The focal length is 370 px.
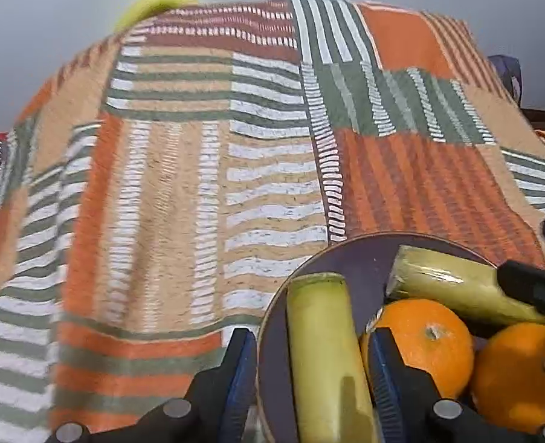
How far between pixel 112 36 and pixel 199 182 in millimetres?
245

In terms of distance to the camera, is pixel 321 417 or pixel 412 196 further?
pixel 412 196

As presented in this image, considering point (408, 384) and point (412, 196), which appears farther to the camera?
point (412, 196)

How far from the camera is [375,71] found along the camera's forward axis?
1.317 ft

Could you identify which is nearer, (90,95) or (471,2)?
(90,95)

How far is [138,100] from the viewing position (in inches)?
12.58

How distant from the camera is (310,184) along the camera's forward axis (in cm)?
29.3

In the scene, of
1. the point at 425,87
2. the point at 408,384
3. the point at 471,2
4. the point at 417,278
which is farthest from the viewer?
the point at 471,2

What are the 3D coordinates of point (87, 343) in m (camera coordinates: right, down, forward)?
(-0.107, 0.067, 0.184)

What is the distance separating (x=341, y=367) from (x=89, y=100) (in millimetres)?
306

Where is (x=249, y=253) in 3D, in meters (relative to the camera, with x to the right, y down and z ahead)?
(-0.016, 0.021, 0.248)

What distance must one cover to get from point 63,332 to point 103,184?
0.389 feet

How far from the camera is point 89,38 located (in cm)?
98.0

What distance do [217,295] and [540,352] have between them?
195mm

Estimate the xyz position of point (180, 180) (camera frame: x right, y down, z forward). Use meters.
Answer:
(-0.075, -0.034, 0.296)

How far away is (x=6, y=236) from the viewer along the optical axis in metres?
0.295

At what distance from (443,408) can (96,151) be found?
281 mm

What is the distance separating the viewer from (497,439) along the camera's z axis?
5.7 cm

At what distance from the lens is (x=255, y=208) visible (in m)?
0.279

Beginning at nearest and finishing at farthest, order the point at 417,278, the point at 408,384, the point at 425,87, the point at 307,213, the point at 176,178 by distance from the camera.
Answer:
the point at 408,384 → the point at 417,278 → the point at 307,213 → the point at 176,178 → the point at 425,87

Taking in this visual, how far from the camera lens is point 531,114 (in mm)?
1596

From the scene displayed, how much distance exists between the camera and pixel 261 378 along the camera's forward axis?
0.599ft

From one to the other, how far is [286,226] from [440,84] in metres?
0.304
